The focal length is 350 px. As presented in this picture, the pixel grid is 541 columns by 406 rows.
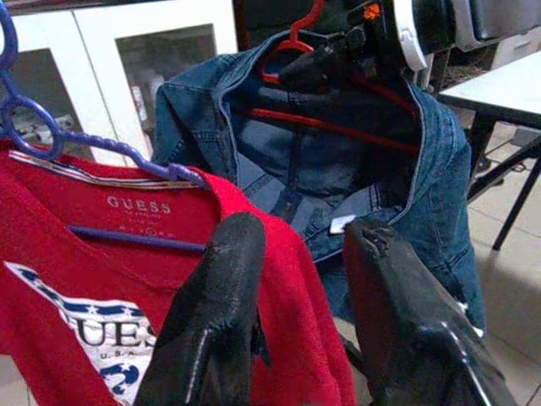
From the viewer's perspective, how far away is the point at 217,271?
2.74 inches

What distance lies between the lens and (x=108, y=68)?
685 millimetres

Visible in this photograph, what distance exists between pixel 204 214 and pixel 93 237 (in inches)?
3.53

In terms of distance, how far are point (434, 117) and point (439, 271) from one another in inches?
5.89

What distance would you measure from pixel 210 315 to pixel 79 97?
0.752 metres

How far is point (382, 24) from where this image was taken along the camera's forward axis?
23.6cm

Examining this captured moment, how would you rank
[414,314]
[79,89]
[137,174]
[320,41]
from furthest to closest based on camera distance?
[79,89] > [320,41] > [137,174] > [414,314]

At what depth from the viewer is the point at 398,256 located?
73mm

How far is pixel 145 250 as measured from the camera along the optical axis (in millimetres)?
239

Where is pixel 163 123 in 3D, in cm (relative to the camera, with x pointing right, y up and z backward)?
(-12.0, 8.6, -37.7)

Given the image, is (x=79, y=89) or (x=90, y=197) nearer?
(x=90, y=197)

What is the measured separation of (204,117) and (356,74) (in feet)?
0.520

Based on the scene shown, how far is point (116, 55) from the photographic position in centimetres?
68.2

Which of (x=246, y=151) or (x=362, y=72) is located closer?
(x=362, y=72)

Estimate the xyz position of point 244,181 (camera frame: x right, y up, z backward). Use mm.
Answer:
(-30, 21, -362)

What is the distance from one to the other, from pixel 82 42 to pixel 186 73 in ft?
1.371

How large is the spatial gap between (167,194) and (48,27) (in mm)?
584

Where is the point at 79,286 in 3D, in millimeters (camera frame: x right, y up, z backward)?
(-150, -65, -264)

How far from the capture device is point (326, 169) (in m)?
0.362

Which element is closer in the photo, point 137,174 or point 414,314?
point 414,314

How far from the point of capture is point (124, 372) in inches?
11.76

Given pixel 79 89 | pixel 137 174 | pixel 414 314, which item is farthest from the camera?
pixel 79 89

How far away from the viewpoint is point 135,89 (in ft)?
2.537
